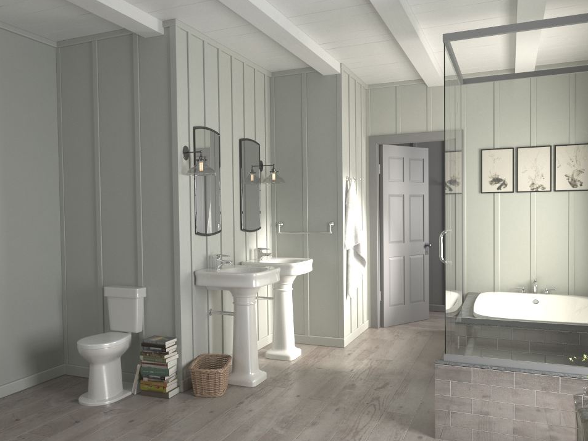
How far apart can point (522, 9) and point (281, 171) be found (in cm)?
262

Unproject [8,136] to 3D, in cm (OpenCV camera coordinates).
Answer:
(-214, -63, 396)

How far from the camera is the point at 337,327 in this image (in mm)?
5448

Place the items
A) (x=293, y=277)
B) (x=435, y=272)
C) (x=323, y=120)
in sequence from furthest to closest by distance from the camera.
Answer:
(x=435, y=272) > (x=323, y=120) > (x=293, y=277)

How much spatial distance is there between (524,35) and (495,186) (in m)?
0.83

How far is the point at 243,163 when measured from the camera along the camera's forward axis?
5017 millimetres

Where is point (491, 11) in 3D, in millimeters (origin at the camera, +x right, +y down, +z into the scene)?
(1428, -1518, 4115)

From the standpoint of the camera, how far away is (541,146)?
3.08 metres

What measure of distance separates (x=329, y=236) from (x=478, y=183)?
2.39m

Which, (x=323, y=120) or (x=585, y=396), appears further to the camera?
(x=323, y=120)

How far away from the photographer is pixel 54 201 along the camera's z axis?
4.38 m

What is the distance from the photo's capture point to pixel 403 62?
541 centimetres

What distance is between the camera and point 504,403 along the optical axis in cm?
313

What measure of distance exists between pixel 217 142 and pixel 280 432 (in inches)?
93.5

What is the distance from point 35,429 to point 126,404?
64cm

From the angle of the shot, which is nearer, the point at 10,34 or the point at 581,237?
the point at 581,237

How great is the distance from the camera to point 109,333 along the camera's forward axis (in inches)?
161

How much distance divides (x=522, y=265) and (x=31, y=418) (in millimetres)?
3202

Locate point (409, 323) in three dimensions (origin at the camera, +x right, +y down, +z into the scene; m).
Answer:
(1.36, 1.23, 6.58)

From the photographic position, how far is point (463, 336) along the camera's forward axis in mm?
3242

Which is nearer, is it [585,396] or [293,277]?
[585,396]

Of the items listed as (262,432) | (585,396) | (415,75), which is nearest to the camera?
(585,396)

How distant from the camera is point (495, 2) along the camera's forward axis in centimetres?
393
